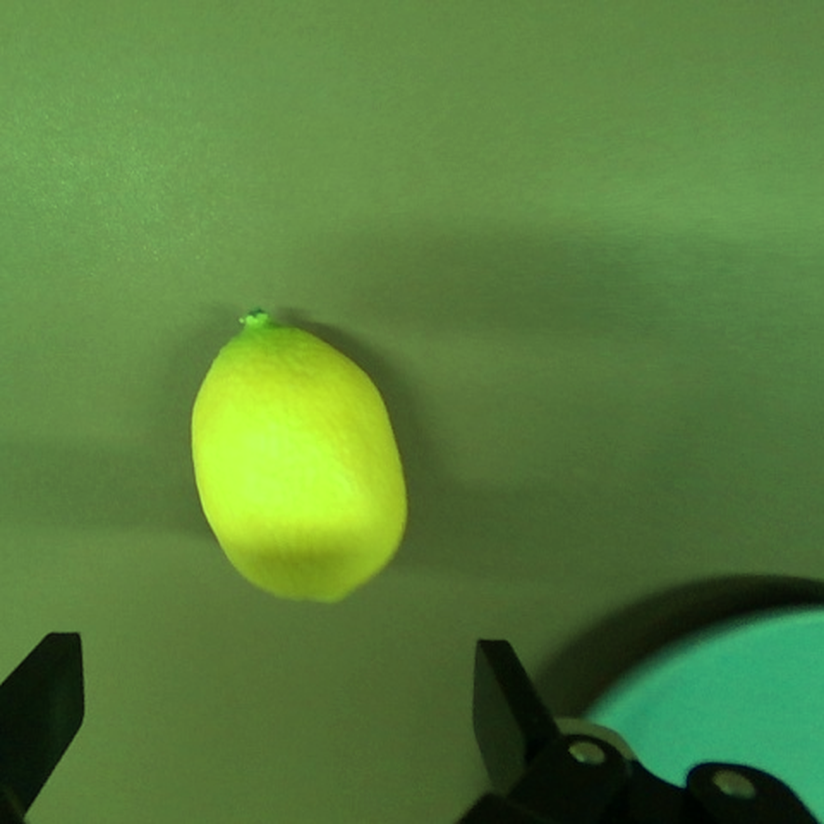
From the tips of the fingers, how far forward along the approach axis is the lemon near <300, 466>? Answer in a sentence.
The lemon near <300, 466> is 22 mm ahead.
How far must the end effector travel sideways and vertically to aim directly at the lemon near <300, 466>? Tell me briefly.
Approximately 5 mm to the right and 48 mm up.
